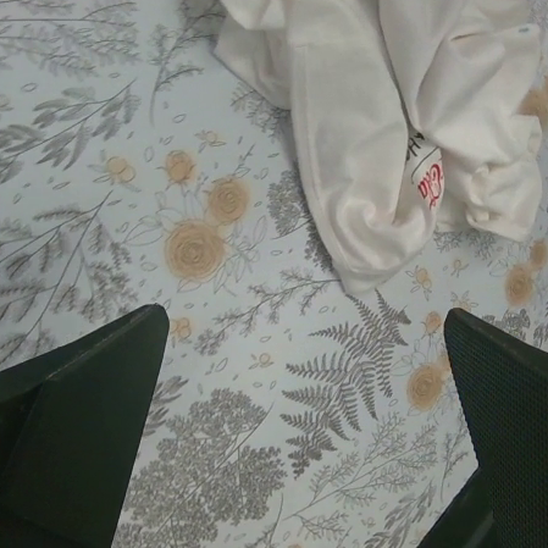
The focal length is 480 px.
fingertips → the cloth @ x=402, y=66: 24cm
